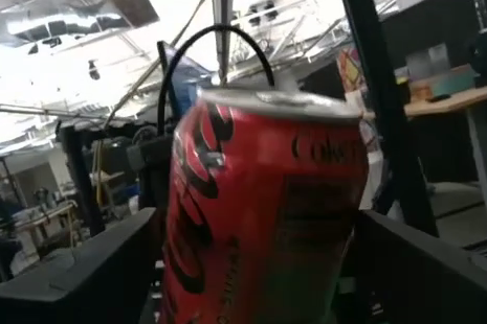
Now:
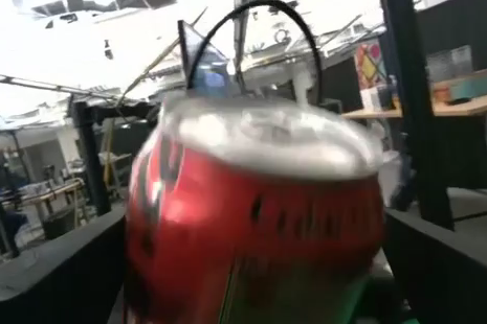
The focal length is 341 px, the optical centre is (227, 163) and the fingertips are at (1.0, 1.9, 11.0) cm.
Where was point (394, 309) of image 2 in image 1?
[365, 306]
